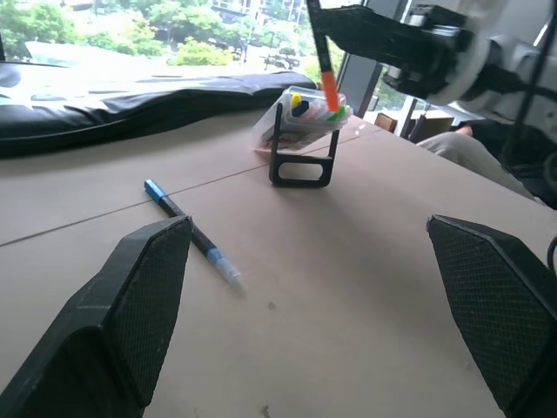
What is the depth value of point [244, 139]? Reply in plain English. Answer: Along the camera's viewing axis, point [244, 139] is 479 mm out.
Looking at this photo, would you say point [248, 229] is nearer to the camera than point [347, 189]? Reply YES or NO. Answer: YES
Estimate depth: point [486, 45]. Reply in plain English. Answer: The estimated depth of point [486, 45] from the camera is 262 mm.
distance from camera to point [312, 308]? Reply in plain English. Answer: Looking through the camera, point [312, 308] is about 254 mm away.
Please tell me the depth of point [226, 392] as seen from the camera. Reply in plain English. Answer: Point [226, 392] sits 188 mm from the camera.
Camera distance of point [481, 320]? Reply in plain English. Answer: The distance from the camera to point [481, 320] comes out to 74 mm.
Between point [244, 139] and point [347, 189], what's the distance? Reply in plain English. Answer: In the real scene, point [244, 139] and point [347, 189] are separated by 159 mm, point to point.
